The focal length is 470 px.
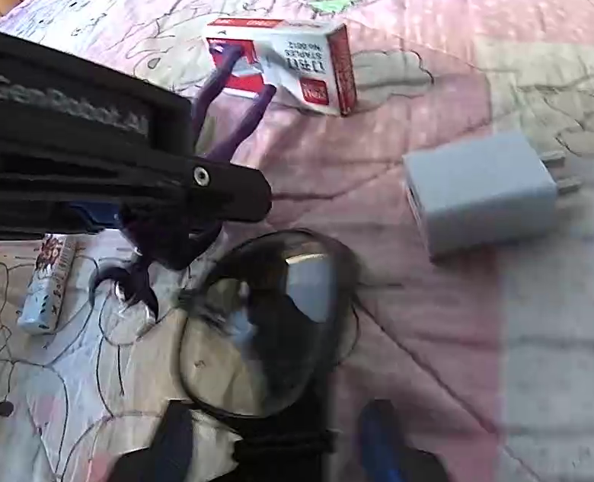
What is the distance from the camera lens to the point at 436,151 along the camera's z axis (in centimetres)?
14.0

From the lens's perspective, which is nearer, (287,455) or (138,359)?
(287,455)

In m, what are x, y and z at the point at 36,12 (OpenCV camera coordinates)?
(-0.332, -0.310, 0.494)

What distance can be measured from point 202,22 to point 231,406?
25.5cm

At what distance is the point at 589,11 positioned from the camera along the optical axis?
197mm

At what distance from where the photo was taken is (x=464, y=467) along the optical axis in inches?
4.06

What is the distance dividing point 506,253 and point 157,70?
0.731 feet

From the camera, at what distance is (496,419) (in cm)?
10.8

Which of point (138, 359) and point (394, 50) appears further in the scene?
point (394, 50)

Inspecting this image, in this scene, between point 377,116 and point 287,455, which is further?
point 377,116

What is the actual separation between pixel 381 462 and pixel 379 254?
7.2 cm

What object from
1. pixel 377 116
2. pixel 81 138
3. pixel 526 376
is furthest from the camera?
pixel 377 116

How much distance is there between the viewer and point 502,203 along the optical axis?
0.411ft

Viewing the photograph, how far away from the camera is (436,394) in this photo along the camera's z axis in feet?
0.382

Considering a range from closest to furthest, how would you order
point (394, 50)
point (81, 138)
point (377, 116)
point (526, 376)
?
point (81, 138)
point (526, 376)
point (377, 116)
point (394, 50)

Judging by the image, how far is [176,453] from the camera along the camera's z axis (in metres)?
0.096

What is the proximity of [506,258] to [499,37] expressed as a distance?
0.415ft

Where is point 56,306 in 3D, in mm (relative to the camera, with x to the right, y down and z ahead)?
(-98, 25, 172)

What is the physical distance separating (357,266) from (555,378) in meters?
0.069

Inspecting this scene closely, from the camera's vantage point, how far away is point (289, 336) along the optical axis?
0.138 m

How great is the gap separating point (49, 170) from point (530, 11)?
0.786ft

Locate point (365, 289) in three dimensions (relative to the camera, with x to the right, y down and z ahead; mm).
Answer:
(21, 15, 141)

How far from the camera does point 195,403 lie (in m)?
0.134
